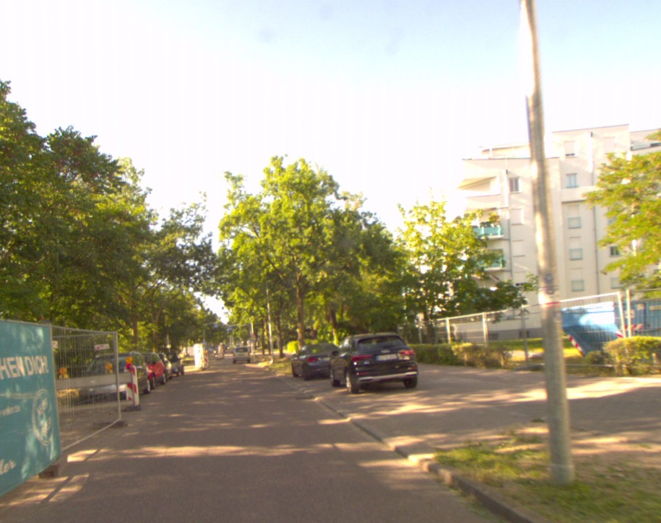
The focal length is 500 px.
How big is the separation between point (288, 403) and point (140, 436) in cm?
537

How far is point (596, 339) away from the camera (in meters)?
15.3

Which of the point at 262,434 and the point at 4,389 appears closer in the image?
the point at 4,389

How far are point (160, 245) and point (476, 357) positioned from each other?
19.3 meters

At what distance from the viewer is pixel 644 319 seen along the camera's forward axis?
48.9 feet

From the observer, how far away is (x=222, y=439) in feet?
27.5

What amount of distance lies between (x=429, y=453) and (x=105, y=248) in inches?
727

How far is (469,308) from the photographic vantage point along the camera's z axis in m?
31.7

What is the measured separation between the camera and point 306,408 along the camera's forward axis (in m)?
12.5

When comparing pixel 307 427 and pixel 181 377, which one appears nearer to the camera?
pixel 307 427

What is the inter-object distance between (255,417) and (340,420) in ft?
7.09

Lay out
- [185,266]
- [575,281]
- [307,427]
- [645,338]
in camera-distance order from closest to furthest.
[307,427] < [645,338] < [185,266] < [575,281]

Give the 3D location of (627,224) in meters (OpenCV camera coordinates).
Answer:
(16.12, -1.68, 32.51)

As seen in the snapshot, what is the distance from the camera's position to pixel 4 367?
4.78 m

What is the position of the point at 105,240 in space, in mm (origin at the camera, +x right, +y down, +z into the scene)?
(-9601, -980, 20128)

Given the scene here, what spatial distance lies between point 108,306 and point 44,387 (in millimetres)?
16503

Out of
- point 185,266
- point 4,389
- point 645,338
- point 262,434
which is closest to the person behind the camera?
point 4,389

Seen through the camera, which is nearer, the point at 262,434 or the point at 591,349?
the point at 262,434

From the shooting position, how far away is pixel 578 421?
27.8 feet

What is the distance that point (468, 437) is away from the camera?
7856mm

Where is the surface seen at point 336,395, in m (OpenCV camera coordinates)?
(0.07, 3.92, 14.50)

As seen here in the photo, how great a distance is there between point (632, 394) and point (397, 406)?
439 centimetres

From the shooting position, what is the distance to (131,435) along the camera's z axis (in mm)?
9000
